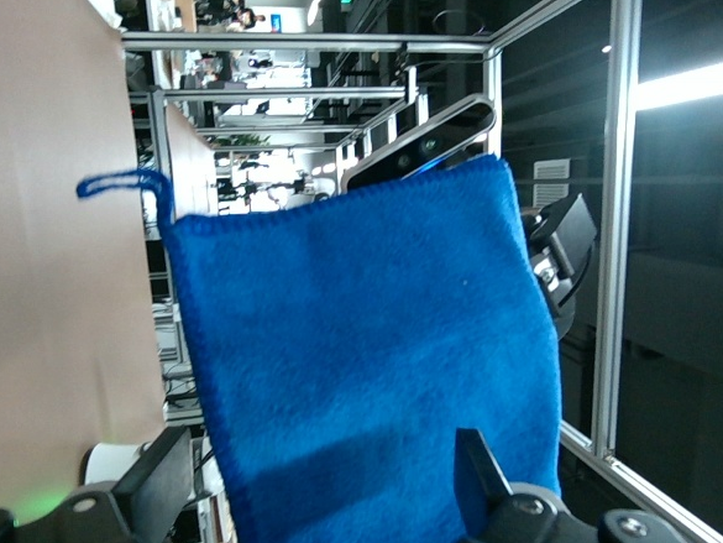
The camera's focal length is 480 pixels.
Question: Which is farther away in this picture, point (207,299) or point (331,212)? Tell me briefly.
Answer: Point (331,212).

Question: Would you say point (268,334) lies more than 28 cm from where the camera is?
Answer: no

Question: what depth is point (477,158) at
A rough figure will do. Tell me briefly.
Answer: About 21 cm from the camera.

